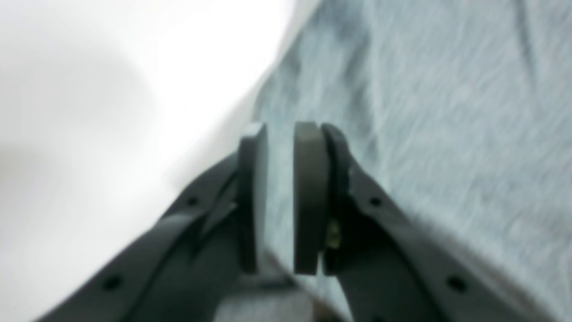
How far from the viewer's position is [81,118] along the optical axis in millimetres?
167

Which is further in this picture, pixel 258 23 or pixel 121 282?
pixel 258 23

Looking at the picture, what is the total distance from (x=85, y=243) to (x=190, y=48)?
108 mm

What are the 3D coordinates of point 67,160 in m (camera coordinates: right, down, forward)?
(-0.101, 0.000, 0.164)

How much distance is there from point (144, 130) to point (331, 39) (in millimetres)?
116

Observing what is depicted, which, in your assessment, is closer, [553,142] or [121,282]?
[121,282]

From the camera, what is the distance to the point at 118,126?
17.1 cm

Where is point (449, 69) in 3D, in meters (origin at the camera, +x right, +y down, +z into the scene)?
(0.107, -0.060, 0.230)

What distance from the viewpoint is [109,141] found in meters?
0.17

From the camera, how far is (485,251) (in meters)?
0.22

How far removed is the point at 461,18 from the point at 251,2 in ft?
0.47

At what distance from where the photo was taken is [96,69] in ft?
0.56

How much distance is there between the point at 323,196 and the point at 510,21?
244 mm

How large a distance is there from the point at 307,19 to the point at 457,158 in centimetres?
12.8

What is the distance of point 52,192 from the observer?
0.16m

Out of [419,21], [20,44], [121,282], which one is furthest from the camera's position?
[419,21]

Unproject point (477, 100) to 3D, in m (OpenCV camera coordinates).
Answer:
(0.128, -0.040, 0.234)

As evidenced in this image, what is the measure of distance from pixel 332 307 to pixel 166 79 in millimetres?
149

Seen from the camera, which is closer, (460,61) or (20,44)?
(20,44)

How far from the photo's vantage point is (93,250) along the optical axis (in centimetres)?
16.3

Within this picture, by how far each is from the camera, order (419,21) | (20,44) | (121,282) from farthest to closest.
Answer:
(419,21), (20,44), (121,282)

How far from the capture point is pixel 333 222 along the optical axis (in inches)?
3.75

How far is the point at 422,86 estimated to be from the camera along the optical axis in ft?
0.73
